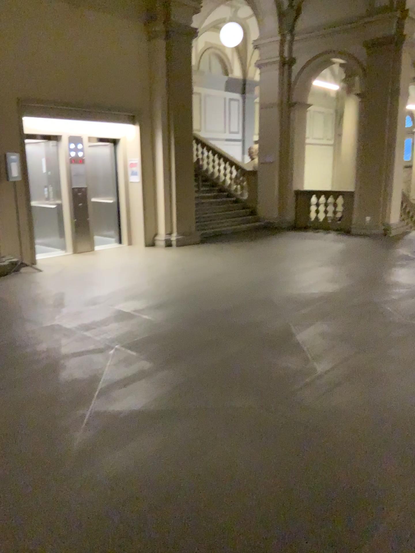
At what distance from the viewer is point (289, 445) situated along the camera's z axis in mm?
2645

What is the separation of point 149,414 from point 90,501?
0.83 m

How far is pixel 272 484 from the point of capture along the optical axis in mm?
2316

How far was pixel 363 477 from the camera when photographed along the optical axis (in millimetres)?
2348

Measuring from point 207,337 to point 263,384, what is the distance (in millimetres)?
1076

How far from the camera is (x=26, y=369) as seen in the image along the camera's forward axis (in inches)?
144

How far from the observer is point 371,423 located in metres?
2.85

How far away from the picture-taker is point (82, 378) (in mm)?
3510

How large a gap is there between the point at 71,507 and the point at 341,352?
257 cm

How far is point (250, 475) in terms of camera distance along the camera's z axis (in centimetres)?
238

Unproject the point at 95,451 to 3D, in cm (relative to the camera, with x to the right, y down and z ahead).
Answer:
(-63, 102, 259)

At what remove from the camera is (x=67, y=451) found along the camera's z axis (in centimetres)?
259

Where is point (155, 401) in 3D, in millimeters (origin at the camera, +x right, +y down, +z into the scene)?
(-349, 899, 3158)

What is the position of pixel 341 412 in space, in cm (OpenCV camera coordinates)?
(87, 92, 298)

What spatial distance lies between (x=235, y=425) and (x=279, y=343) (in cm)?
142

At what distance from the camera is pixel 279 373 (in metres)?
3.56
